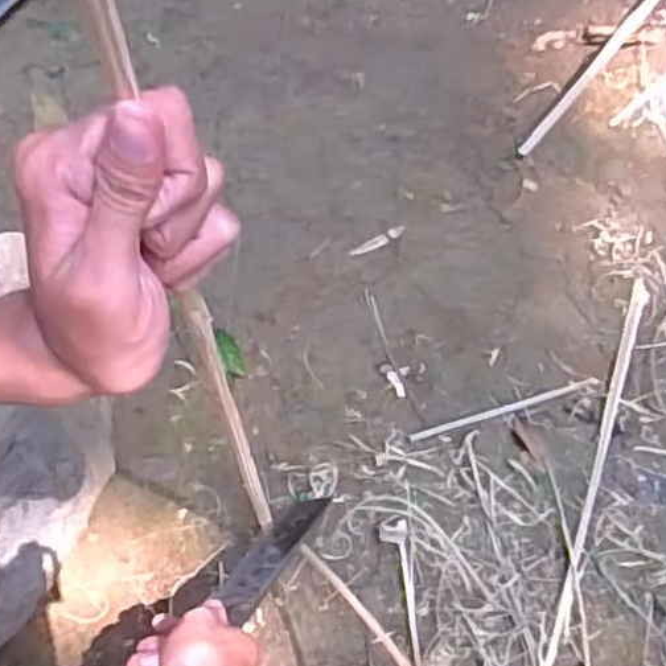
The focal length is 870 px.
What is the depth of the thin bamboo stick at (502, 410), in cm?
83.7
